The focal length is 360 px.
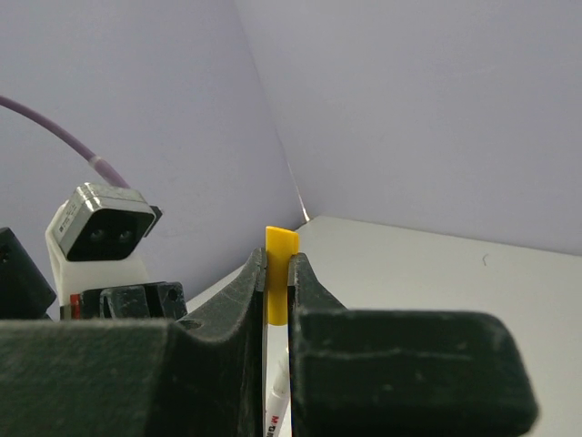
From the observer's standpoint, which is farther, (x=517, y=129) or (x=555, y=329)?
(x=517, y=129)

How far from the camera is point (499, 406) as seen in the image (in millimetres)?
30

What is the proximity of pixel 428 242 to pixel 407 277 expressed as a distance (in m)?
0.122

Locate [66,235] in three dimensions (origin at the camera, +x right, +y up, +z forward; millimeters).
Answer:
(-127, -11, 195)

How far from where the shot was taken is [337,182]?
892 millimetres

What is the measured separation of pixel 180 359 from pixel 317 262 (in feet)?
2.466

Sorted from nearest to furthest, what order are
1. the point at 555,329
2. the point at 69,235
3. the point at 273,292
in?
the point at 273,292 → the point at 69,235 → the point at 555,329

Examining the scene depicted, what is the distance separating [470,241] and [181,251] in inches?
24.41

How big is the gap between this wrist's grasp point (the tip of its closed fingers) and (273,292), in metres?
0.052

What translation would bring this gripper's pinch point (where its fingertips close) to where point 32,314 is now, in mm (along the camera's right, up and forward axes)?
(-167, -46, 77)

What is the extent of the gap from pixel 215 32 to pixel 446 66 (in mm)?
526

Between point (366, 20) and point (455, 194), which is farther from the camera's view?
point (455, 194)

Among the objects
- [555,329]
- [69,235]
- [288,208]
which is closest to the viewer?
[69,235]

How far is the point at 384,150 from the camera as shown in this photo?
74.4 centimetres

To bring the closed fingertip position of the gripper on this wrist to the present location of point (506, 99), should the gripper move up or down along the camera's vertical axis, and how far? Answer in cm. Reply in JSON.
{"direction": "up", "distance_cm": 19.2}

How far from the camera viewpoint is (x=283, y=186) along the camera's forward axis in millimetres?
1004

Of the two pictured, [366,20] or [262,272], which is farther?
[366,20]

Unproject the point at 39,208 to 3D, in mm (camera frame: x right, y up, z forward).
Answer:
(-469, 14, 642)

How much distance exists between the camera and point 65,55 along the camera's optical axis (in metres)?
0.639

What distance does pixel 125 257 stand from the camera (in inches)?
8.93

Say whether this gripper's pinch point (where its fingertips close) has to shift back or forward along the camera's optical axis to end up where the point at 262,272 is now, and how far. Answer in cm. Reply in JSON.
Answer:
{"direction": "back", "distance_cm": 3.2}

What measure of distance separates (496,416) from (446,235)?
0.754 meters

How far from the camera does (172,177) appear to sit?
2.607ft

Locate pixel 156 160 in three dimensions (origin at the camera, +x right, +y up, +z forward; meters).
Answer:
(-0.304, 0.119, 0.769)

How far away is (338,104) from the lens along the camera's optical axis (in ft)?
2.526

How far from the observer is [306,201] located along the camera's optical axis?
102.5cm

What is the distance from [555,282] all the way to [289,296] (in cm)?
58.4
